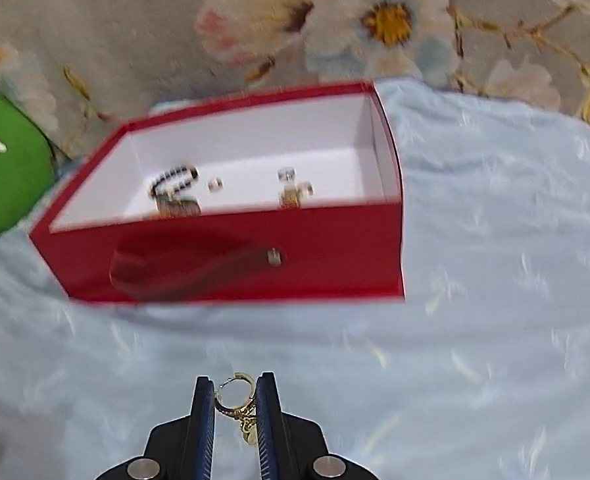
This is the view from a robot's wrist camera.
How far into the scene is the spot at pixel x=330, y=78, counting from the camera?
[A] 22.3 inches
[B] 41.2 inches
[C] 76.2 inches
[D] 12.1 inches
A
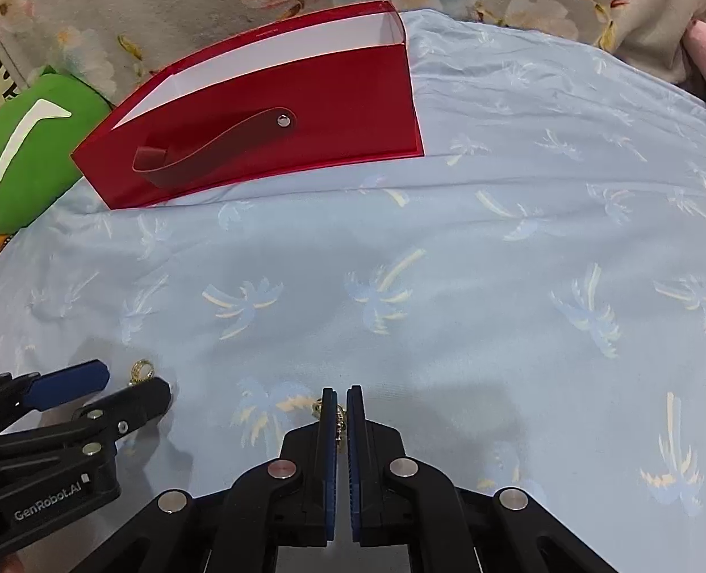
How far into the scene is the spot at pixel x=466, y=345, counting from the camera?
[A] 20.8 inches
[B] 3.0 inches
[C] 10.9 inches
[D] 5.8 inches
D
